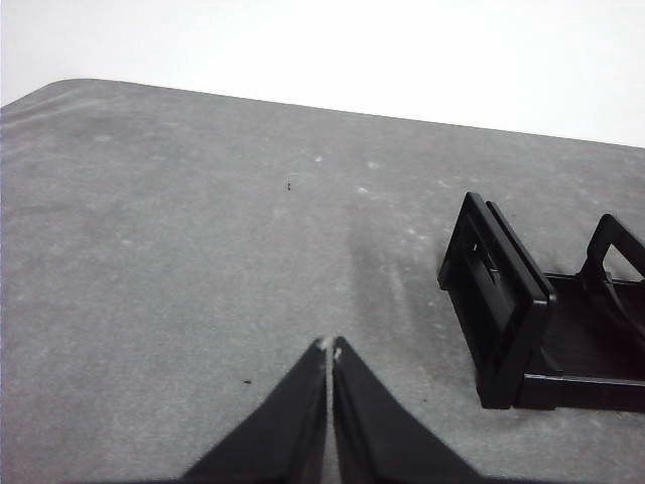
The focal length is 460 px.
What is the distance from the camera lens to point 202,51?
26.24 inches

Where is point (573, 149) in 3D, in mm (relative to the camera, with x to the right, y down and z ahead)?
(365, -139, 690)

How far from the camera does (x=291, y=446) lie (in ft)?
0.24

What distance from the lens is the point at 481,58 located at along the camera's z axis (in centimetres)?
66.1

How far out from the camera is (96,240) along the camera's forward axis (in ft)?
1.16

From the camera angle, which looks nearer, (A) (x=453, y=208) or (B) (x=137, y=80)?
(A) (x=453, y=208)

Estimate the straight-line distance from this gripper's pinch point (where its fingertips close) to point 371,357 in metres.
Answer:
0.17

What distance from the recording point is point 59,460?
0.686ft

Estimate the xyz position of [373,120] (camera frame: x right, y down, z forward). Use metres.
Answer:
(0.065, -0.184, 0.689)

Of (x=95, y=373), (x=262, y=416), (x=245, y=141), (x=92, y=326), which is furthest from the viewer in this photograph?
(x=245, y=141)

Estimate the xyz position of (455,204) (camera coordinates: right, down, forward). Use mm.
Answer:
(133, -41, 487)

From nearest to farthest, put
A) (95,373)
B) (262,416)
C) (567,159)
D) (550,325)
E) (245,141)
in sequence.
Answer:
1. (262,416)
2. (95,373)
3. (550,325)
4. (245,141)
5. (567,159)

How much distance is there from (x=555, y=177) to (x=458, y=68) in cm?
21.6

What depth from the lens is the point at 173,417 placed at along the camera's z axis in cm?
23.5

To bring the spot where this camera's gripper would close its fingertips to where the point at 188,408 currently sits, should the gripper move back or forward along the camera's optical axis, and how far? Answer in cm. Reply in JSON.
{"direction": "forward", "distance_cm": 11.7}

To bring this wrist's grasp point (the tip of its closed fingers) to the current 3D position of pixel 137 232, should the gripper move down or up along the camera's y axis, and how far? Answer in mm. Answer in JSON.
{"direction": "up", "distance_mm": 38}

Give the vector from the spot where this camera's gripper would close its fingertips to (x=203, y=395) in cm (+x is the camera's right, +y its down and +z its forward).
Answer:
(-6.9, 5.3, 12.4)

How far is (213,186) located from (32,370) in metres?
0.24

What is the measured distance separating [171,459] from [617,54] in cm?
74.5

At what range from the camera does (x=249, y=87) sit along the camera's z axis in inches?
27.29

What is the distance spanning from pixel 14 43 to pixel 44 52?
0.04 meters

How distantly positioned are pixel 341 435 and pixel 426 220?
1.183 ft

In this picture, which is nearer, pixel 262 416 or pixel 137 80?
pixel 262 416

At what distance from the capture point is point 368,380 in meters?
0.10

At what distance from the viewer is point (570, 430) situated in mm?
259

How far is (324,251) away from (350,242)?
0.094ft

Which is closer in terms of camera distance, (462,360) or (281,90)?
(462,360)
